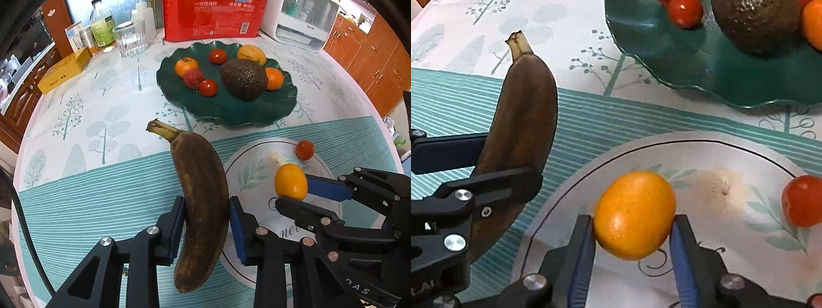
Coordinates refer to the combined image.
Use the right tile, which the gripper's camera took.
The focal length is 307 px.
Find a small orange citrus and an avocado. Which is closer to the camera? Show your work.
Small orange citrus: pixel (634, 221), depth ~ 10.8 cm
Avocado: pixel (754, 9), depth ~ 16.7 cm
Comparison: 10.8 < 16.7
Answer: small orange citrus
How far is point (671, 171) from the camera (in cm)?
18.3
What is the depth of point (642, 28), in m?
0.229
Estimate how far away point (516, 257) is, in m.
0.176
